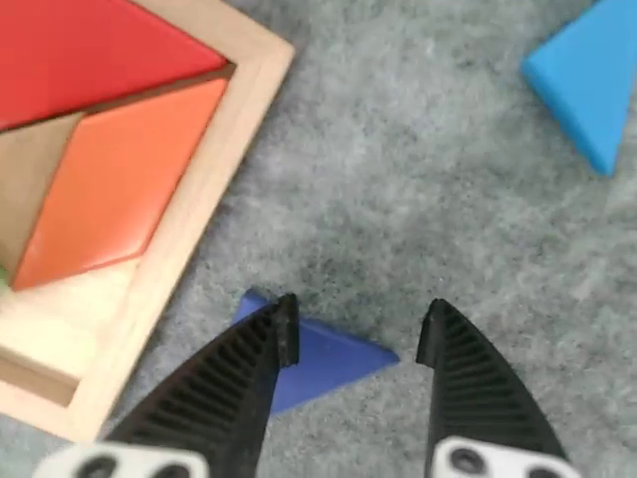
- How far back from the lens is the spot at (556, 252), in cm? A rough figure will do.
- That's 13 cm.
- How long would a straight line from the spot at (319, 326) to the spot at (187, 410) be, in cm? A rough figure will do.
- About 5 cm apart.
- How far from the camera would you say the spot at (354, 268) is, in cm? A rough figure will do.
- Maybe 12 cm.
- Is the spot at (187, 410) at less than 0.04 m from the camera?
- no
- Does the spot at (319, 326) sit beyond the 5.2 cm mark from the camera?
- yes
